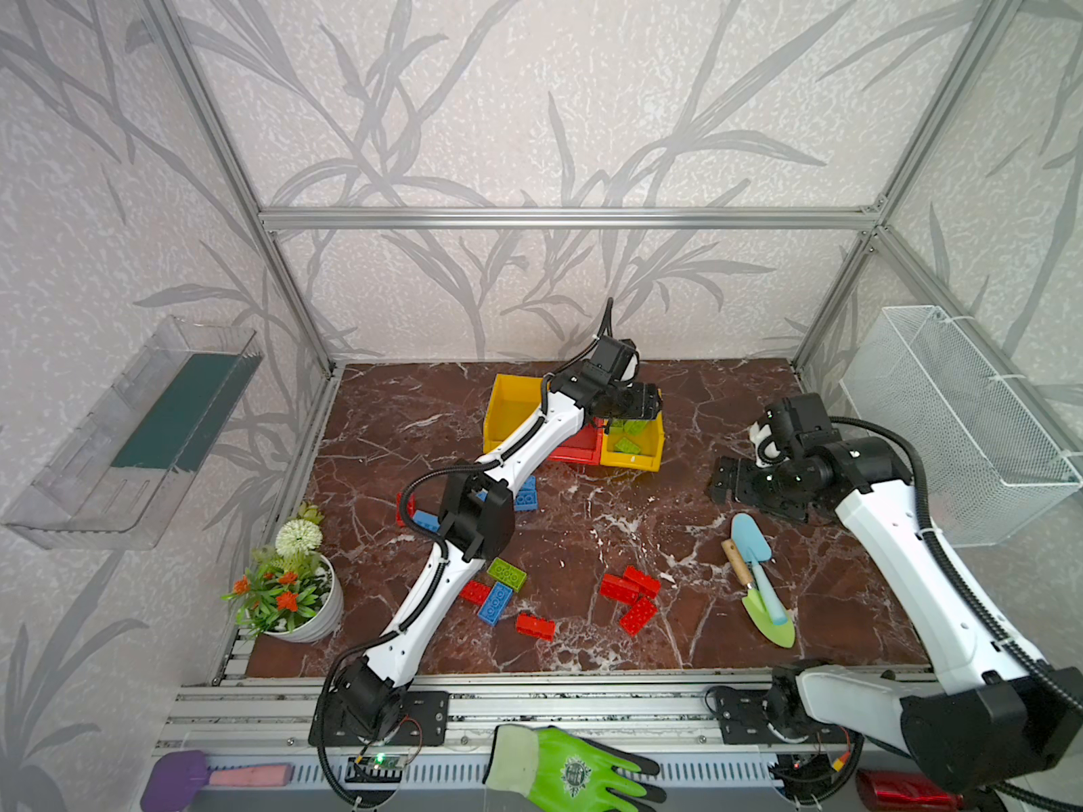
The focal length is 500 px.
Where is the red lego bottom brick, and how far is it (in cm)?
(526, 623), 81.4 cm
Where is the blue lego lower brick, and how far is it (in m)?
(495, 605), 0.845 m
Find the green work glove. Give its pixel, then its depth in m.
(556, 771), 0.700 m
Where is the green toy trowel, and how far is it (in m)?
(753, 600), 0.859 m
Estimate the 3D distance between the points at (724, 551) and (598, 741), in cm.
37.8
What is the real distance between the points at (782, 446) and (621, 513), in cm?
42.0
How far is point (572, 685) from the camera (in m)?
0.81
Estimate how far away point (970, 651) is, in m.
0.40
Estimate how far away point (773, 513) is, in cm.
68.2
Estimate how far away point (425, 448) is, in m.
1.08
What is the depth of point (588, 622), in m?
0.84
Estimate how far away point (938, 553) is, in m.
0.45
